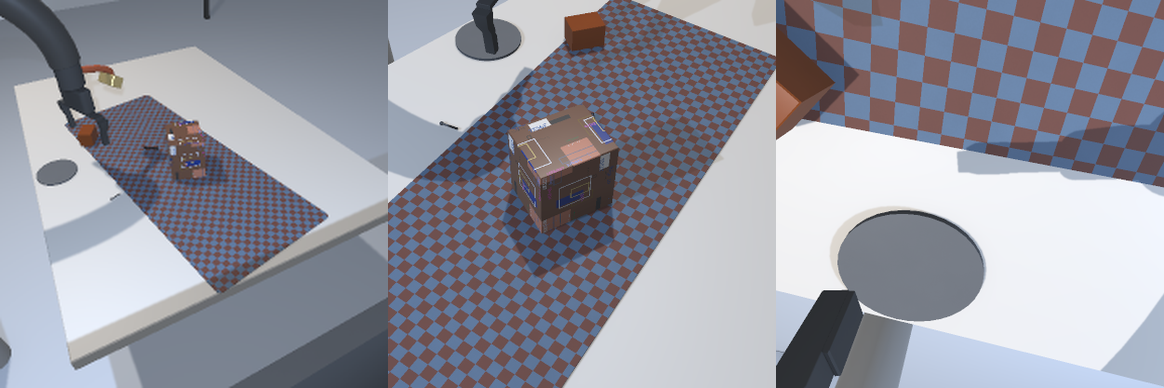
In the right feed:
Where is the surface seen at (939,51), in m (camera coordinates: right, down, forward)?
(-0.014, -0.065, 0.157)

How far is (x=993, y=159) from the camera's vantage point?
0.185 m

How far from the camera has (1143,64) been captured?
153 millimetres

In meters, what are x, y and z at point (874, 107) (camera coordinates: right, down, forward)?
(-0.046, -0.043, 0.172)

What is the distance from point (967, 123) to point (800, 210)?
114 millimetres

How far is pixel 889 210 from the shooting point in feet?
0.674

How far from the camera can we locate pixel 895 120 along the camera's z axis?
0.574 feet

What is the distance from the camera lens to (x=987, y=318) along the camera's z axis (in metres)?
0.251

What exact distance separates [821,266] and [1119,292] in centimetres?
20.4

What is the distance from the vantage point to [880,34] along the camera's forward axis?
155 millimetres

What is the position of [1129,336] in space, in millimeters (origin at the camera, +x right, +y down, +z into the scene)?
(124, 111, 255)

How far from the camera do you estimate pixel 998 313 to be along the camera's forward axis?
24.8 cm

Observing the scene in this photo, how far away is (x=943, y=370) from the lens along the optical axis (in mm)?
1306

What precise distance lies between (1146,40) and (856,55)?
13.1 cm

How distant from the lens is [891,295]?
23.7 cm
